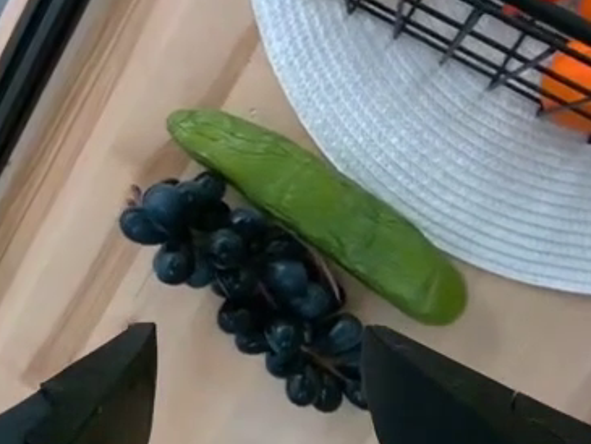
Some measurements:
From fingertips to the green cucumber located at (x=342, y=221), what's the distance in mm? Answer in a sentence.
The separation between the fingertips and the green cucumber located at (x=342, y=221) measures 136 mm.
